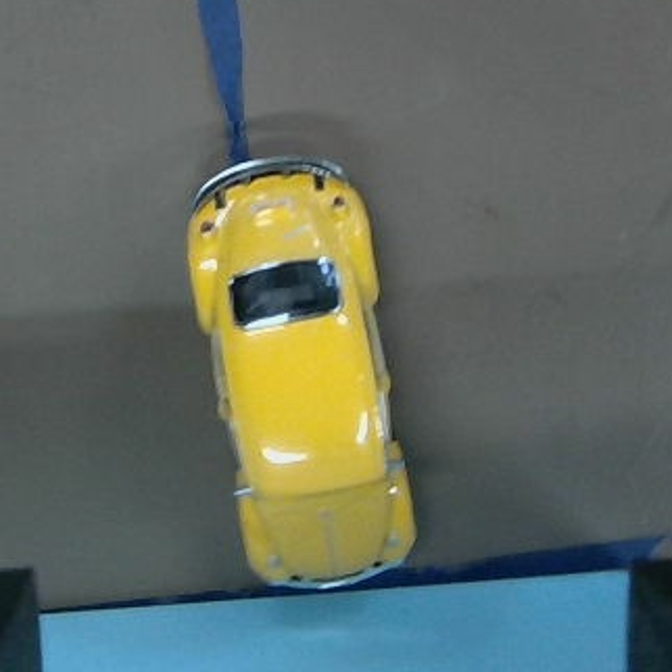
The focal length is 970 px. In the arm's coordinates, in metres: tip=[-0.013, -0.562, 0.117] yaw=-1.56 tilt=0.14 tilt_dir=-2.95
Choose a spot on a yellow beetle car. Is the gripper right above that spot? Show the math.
Yellow beetle car: at (284, 284)
Spot straight below the gripper: (294, 391)
Offset right in the image ≈ -0.002 m
Offset up in the image ≈ 0.026 m
Image right, in the arm's axes = (cos(yaw), sin(yaw)) = (cos(-1.56), sin(-1.56)) = (0.011, -1.000)
Image up, in the arm's axes = (-sin(yaw), cos(yaw)) = (1.000, 0.011)
Move = offset right × image right + offset up × image up = -0.002 × (0.011, -1.000) + 0.026 × (1.000, 0.011) = (0.026, 0.002) m
Target = tip + move = (-0.013, -0.562) + (0.026, 0.002) = (0.013, -0.560) m
Length of the move = √(0.026² + 0.002²) = 0.026 m
Lined up (within 0.02 m)? 0.026 ≥ 0.02, so no
